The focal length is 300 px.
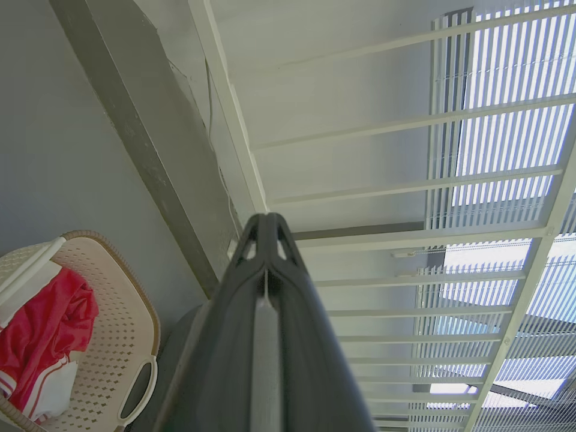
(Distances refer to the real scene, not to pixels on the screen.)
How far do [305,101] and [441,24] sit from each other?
40.7cm

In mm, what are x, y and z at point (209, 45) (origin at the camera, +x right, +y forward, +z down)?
(-178, 635, -389)

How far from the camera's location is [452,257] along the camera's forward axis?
1.085 m

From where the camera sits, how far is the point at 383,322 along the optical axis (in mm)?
1287

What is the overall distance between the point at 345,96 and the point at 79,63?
73.4 cm

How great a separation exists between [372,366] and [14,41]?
1.660 meters

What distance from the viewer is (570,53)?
0.736 metres

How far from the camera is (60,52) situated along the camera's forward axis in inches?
19.45

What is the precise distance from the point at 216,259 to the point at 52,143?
0.571m

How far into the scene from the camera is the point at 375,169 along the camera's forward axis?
42.49 inches

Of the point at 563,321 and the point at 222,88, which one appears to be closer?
the point at 222,88

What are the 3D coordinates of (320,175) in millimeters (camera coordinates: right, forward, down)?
(119, 1111, -153)

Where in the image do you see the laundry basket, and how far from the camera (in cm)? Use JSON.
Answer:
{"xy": [117, 336], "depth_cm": 50.3}

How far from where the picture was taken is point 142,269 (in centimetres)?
67.2

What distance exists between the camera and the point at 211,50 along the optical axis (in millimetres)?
641

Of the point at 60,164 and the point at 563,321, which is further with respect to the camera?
the point at 563,321

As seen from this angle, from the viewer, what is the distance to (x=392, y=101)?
943mm

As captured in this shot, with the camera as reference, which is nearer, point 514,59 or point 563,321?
point 514,59
